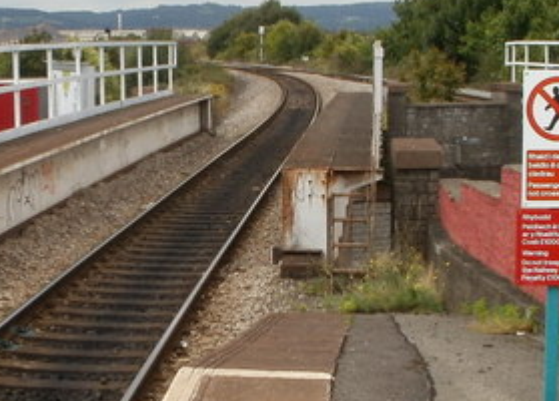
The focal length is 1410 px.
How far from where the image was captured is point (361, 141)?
2165cm

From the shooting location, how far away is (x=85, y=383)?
35.3 feet

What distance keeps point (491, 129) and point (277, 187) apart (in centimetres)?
504

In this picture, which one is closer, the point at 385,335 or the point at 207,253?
the point at 385,335

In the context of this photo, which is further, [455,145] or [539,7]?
[539,7]

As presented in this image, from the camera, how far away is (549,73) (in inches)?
333

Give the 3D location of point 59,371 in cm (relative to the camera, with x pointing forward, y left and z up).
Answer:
(1114, 175, -136)

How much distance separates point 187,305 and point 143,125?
1455 centimetres

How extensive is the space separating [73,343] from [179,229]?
23.7 feet

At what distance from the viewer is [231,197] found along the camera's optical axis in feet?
76.0

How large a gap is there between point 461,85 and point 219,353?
2473 centimetres

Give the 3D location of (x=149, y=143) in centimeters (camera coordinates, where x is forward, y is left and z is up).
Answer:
(2828, 260, 113)

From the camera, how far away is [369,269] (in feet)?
51.6

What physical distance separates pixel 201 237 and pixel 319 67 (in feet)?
189

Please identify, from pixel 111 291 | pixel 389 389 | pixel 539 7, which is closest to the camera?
pixel 389 389

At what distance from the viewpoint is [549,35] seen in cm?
3649

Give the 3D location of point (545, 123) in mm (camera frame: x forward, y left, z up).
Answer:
(8387, -1560, 448)

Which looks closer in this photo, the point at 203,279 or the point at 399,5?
the point at 203,279

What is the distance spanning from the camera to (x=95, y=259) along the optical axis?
16.0 m

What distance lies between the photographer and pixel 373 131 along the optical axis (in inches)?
858

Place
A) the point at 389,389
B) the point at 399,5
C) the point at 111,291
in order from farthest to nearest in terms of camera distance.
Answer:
1. the point at 399,5
2. the point at 111,291
3. the point at 389,389

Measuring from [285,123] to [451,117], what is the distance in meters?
13.1

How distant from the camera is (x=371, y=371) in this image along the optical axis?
1021 cm
